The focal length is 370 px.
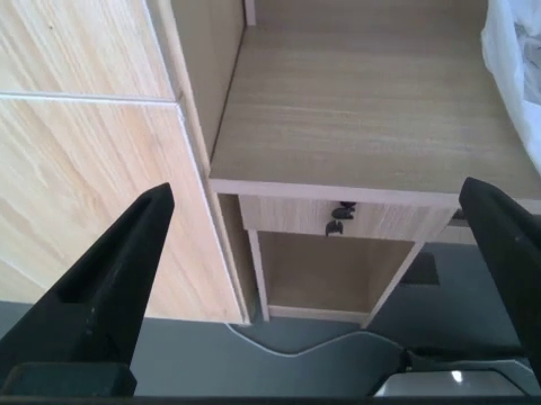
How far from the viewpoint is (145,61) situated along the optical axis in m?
0.323

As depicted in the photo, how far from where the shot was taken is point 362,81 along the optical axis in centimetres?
54.7

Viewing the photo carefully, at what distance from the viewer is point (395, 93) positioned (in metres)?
0.531

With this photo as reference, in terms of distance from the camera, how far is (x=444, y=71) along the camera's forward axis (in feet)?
1.841

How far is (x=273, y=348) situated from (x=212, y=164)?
2.353 feet

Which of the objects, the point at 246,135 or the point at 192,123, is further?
the point at 246,135

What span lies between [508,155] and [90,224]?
1.970ft

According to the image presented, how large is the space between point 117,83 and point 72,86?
1.79 inches

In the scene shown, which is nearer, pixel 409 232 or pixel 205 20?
pixel 205 20

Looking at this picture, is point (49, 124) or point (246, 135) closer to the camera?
point (49, 124)

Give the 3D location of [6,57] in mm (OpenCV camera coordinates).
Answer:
(-234, -129, 333)

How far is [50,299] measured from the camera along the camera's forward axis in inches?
3.23

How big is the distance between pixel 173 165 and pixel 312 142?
177 millimetres

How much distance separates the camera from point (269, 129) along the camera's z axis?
491 millimetres

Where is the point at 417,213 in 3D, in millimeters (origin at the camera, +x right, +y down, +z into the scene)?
(200, 15, 493)

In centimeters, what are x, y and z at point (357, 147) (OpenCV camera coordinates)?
(11.3, -7.0, 47.1)

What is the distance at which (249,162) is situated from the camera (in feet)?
1.512

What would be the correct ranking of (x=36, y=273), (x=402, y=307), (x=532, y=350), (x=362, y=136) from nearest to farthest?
1. (x=532, y=350)
2. (x=362, y=136)
3. (x=36, y=273)
4. (x=402, y=307)

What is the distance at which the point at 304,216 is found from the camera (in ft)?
1.702

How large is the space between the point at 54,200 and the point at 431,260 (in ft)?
3.422

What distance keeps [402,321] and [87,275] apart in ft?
3.621

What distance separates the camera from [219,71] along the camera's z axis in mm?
482

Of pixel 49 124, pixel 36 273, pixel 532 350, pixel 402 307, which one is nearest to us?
pixel 532 350
